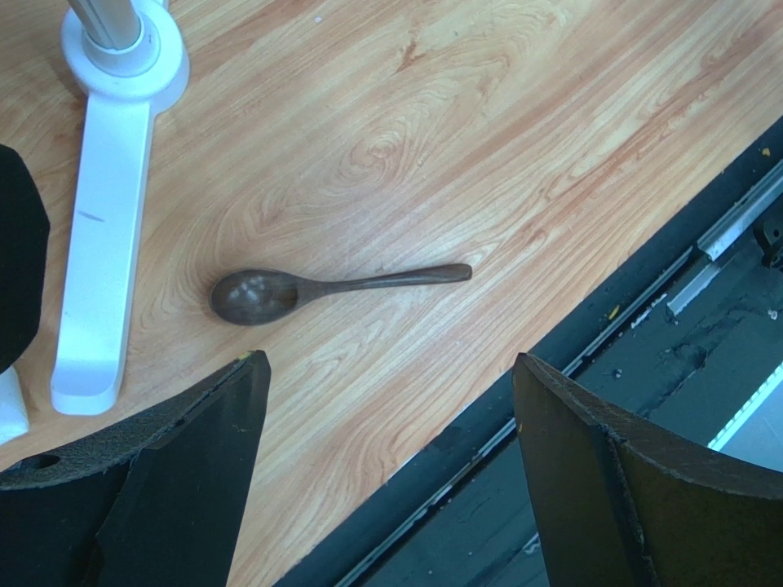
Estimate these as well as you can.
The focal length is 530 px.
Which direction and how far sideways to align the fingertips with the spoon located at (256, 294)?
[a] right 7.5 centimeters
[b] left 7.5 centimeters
[b]
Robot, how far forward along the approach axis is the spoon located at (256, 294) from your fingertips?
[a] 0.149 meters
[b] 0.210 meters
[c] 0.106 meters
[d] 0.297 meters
[c]
